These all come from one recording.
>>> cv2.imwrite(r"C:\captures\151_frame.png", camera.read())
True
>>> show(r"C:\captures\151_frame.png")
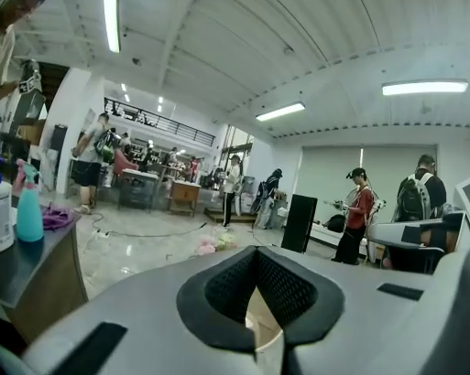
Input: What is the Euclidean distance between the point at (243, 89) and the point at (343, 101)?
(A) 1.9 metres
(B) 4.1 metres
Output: (A) 1.9 metres
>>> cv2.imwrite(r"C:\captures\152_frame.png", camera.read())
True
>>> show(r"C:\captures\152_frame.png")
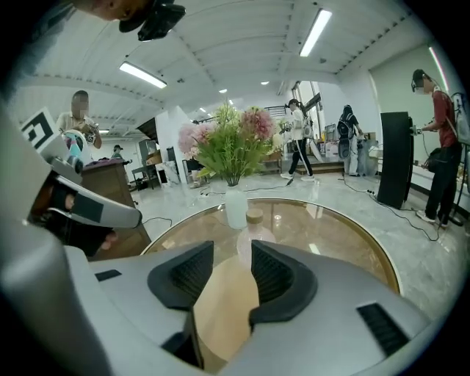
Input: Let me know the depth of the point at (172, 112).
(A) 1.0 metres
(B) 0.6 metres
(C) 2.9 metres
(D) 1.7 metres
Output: (C) 2.9 metres
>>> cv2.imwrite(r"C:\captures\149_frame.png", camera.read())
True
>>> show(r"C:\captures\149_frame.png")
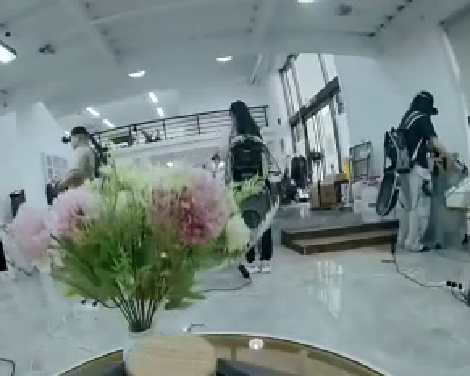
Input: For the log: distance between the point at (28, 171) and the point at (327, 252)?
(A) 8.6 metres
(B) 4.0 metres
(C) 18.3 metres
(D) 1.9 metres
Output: (B) 4.0 metres
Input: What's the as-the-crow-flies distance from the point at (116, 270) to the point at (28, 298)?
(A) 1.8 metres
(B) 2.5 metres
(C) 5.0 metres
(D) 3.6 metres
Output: (B) 2.5 metres
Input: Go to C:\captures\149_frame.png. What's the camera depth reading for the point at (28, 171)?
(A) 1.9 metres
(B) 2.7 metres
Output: (B) 2.7 metres
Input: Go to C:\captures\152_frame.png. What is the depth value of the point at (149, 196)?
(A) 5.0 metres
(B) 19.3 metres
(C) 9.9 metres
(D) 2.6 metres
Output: (D) 2.6 metres
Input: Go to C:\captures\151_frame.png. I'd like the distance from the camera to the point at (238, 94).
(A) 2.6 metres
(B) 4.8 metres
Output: (A) 2.6 metres
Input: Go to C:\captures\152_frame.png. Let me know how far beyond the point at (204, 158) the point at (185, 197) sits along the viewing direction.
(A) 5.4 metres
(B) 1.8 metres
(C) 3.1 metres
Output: (B) 1.8 metres
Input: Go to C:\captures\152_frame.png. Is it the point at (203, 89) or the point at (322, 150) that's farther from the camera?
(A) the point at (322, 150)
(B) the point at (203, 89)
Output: (A) the point at (322, 150)
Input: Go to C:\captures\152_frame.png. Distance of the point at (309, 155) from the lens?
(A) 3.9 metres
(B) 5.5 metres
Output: (A) 3.9 metres
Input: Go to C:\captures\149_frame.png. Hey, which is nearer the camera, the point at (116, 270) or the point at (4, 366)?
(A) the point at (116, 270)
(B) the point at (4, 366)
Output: (A) the point at (116, 270)
